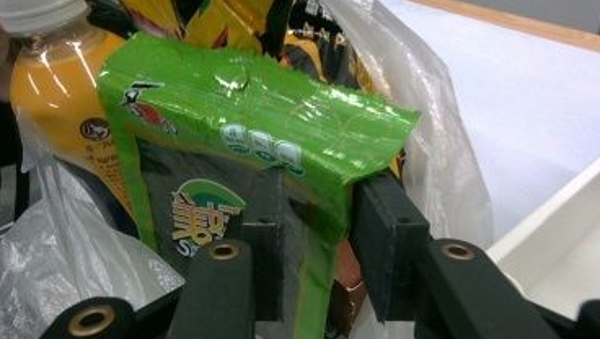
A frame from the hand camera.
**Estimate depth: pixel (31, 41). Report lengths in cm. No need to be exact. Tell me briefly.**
Seen from the camera, pixel (31, 41) lies at a depth of 13 centimeters.

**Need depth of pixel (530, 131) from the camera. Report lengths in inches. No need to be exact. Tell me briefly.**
The camera is separated from pixel (530, 131) by 11 inches.

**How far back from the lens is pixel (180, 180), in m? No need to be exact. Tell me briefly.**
From the lens, pixel (180, 180) is about 0.13 meters away.

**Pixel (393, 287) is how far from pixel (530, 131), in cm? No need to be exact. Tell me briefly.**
A straight line from pixel (530, 131) to pixel (393, 287) would be 26 centimeters long.

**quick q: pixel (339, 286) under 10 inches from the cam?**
yes

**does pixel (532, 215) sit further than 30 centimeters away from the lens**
no

